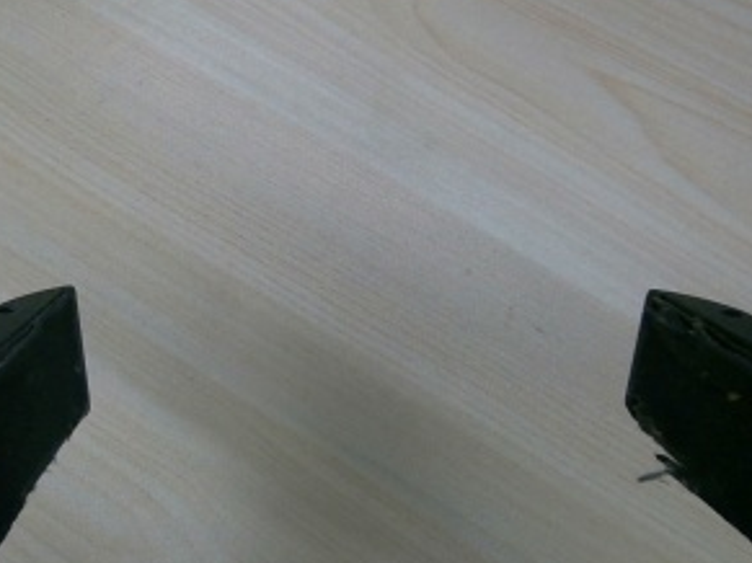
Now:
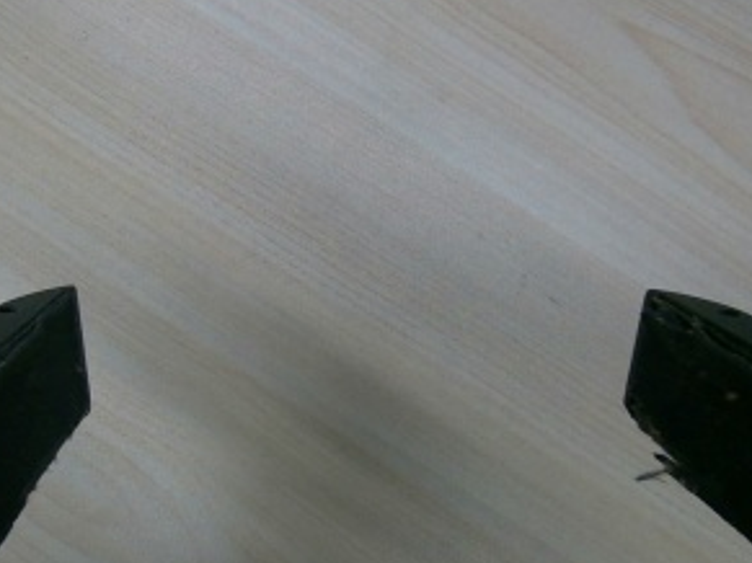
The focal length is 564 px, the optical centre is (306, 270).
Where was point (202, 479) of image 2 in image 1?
[212, 506]
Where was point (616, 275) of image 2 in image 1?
[598, 304]
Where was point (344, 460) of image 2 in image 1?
[346, 487]
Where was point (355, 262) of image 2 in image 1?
[351, 298]
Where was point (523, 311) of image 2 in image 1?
[511, 341]
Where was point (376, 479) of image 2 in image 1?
[376, 504]
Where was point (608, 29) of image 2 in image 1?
[580, 78]
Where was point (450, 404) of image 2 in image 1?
[445, 431]
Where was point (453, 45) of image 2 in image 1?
[437, 97]
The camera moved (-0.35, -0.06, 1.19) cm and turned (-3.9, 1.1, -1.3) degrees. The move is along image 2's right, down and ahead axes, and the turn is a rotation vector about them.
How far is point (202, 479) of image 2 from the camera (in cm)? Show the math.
In image 1: (212, 506)
Lens distortion: small
With the camera's turn undone = (212, 506) rotated by (3.9, -1.1, 1.3) degrees = (199, 461)
Parallax in y = 461 - 479 = -18 px
Pixels from centre = 461 - 270 = 191 px
Depth = (focal length · move down - pixels from centre · move ahead) / parallax = (564 · (-0.06) - 191 · 1.19) / (-18) = (-33.84 - 227.29) / (-18) = -261.13 / (-18) = 14.5 cm
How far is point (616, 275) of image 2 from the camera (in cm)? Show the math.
In image 1: (598, 304)
Lens distortion: small
With the camera's turn undone = (598, 304) rotated by (3.9, -1.1, 1.3) degrees = (583, 272)
Parallax in x = 583 - 616 = -33 px
Pixels from centre = 583 - 306 = 277 px
Depth = (focal length · move right - pixels from centre · move ahead) / parallax = (564 · (-0.35) - 277 · 1.19) / (-33) = (-197.4 - 329.63) / (-33) = -527.03 / (-33) = 16.0 cm
